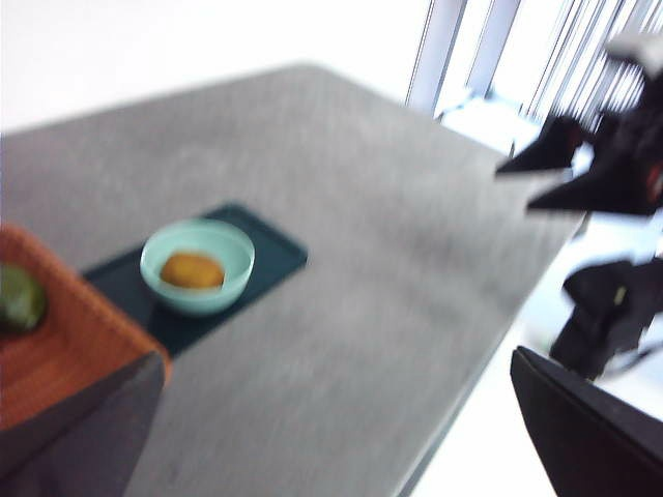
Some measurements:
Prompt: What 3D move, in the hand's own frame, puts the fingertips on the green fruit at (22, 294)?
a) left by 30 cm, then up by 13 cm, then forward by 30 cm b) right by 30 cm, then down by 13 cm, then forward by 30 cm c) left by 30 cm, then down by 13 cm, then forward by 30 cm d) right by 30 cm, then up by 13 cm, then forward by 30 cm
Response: c

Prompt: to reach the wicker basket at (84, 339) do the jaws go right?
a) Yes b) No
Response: b

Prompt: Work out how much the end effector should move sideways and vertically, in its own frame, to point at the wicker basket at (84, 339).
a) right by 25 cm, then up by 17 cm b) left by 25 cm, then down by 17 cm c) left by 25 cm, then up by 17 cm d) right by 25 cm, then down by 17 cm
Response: b

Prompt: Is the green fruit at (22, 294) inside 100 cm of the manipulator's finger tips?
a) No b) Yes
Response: b

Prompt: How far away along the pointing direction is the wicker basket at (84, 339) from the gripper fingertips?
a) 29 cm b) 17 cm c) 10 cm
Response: a

